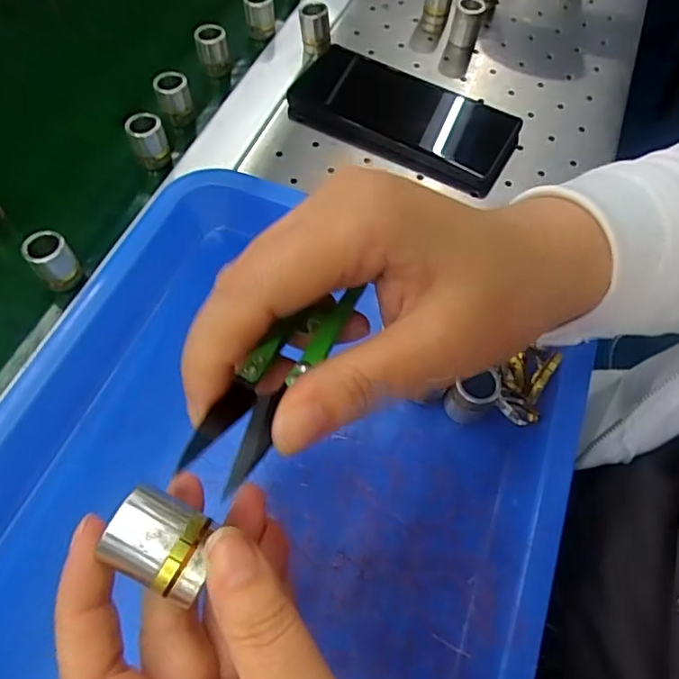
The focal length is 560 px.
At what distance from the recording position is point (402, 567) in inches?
9.93

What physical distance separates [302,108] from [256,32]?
10.9 cm

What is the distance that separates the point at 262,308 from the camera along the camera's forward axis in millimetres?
139

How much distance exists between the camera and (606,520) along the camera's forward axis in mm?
269

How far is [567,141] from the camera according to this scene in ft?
1.36

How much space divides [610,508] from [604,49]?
1.296 feet

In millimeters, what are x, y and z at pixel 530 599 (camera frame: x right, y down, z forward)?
(79, 107, 232)

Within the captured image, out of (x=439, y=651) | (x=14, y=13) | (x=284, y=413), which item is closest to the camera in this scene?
(x=284, y=413)

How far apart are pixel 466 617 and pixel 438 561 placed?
0.083ft

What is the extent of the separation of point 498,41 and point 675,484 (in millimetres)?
390

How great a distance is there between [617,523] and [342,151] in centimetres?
29.5

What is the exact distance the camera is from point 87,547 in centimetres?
15.5

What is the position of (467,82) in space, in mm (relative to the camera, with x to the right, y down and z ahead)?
(101, -203, 445)

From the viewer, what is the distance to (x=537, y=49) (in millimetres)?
469

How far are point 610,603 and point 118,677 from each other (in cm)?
20.1

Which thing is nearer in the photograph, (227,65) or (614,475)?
(614,475)

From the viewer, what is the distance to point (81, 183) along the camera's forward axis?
0.40m

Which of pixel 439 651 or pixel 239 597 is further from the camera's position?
pixel 439 651

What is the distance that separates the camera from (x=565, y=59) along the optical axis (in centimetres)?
46.2

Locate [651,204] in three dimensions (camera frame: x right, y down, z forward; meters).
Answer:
(0.116, -0.050, 0.209)

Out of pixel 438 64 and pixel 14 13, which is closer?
pixel 438 64

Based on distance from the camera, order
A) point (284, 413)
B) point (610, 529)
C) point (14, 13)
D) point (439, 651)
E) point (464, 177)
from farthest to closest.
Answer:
point (14, 13) > point (464, 177) > point (610, 529) > point (439, 651) > point (284, 413)

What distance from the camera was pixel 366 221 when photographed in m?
0.14
